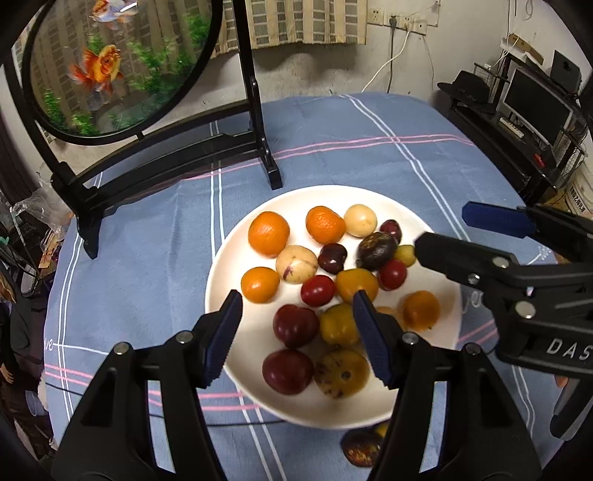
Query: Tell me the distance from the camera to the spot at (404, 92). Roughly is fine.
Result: 90 cm
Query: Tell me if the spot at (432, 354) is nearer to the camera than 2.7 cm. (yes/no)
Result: no
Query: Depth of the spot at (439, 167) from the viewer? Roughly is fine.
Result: 31 cm
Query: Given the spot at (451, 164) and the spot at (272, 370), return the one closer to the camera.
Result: the spot at (272, 370)
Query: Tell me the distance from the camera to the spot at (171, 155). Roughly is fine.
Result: 29 cm
